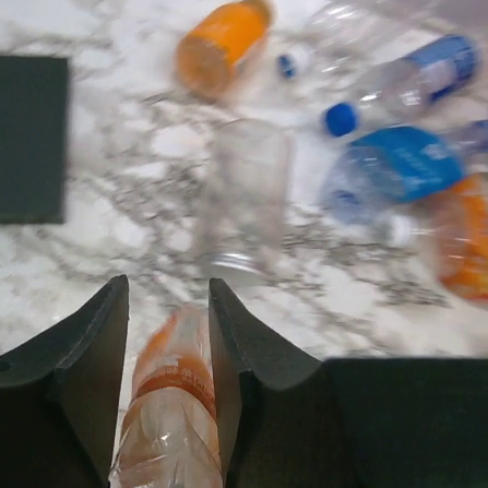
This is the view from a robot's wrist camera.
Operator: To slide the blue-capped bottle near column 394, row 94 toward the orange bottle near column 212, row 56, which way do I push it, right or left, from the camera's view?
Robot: Left.
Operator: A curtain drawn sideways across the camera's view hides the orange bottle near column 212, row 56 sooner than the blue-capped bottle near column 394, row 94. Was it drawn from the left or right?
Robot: Left.
